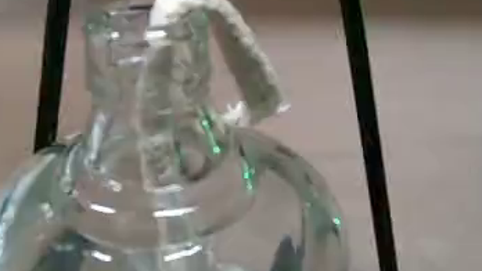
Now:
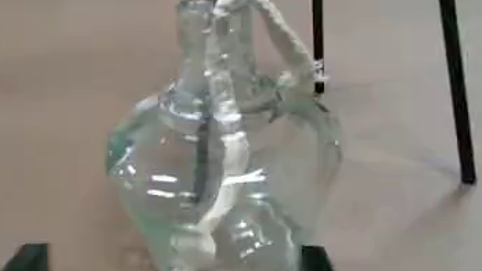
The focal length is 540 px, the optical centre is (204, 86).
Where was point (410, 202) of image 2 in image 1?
out of view
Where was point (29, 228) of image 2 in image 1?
out of view
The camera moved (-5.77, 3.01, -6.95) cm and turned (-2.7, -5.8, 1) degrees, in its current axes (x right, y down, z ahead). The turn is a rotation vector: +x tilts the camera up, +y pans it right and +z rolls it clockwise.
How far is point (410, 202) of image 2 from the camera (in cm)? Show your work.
Same point in image 1: out of view, so can't triangulate
Depth ~ 21.6 cm
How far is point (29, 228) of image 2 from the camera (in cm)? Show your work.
Same point in image 1: out of view, so can't triangulate
Depth ~ 21.8 cm
